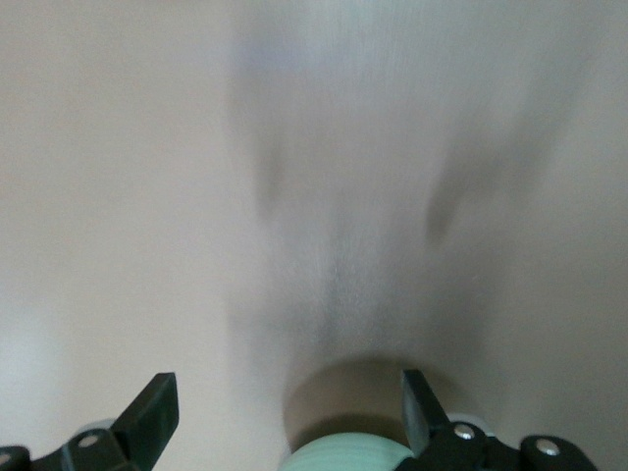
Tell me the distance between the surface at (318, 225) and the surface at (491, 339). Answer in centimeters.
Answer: Close to 11.7 centimeters.
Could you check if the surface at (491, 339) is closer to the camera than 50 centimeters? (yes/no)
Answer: yes
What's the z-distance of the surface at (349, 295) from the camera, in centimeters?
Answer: Its depth is about 22.1 centimeters.
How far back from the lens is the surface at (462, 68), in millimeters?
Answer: About 171 millimeters.
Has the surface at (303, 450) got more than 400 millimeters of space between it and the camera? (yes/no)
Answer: no
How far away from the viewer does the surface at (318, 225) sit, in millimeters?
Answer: Somewhere near 209 millimeters.
